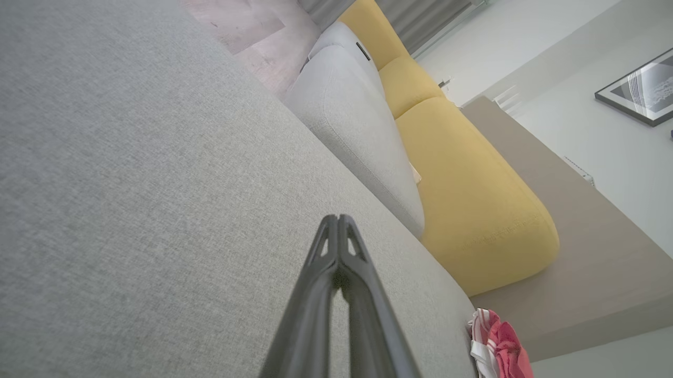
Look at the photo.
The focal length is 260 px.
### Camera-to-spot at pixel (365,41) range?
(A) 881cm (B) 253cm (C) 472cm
B

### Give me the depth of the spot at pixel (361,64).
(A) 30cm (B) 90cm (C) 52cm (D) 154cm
D

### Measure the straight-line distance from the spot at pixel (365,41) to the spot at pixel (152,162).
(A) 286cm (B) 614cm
A

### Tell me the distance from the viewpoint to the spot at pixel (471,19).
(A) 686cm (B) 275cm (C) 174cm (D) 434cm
B

